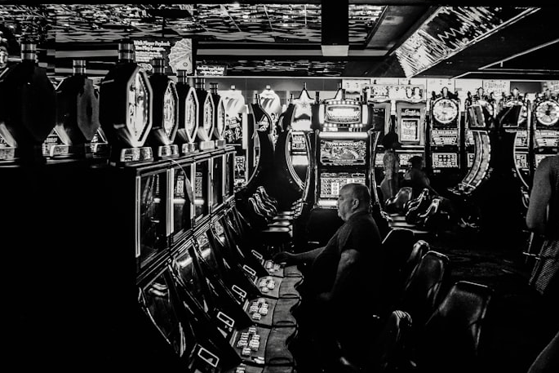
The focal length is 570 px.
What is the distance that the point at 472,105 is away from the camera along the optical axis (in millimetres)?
9990

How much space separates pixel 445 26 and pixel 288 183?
3.22m

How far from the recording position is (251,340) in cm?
334

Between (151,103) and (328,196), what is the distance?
4.20m

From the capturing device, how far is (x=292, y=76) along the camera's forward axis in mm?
13063

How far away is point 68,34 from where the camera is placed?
10202mm

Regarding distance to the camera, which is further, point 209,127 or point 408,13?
point 408,13

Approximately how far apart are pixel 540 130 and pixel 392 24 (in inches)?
164

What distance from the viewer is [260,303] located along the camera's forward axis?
4091 millimetres

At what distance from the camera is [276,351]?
3.23m

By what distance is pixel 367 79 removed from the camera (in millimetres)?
13429

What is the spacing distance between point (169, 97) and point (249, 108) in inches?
252

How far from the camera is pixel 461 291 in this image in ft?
7.97

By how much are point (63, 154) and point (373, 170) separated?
4.56 metres

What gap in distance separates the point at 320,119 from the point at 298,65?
5465 millimetres

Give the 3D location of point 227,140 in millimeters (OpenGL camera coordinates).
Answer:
(-963, 848, -10482)

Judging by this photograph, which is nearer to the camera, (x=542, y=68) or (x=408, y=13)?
(x=408, y=13)

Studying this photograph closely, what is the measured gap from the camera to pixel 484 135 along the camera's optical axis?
370 inches

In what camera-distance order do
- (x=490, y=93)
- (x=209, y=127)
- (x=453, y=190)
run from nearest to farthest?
1. (x=209, y=127)
2. (x=453, y=190)
3. (x=490, y=93)

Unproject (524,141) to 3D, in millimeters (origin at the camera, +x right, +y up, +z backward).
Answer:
(4507, 822, -10202)

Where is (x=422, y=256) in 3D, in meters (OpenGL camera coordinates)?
(0.82, -0.40, -3.25)

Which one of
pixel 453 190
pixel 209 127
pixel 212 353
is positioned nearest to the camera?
pixel 212 353

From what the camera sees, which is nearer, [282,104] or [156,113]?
[156,113]
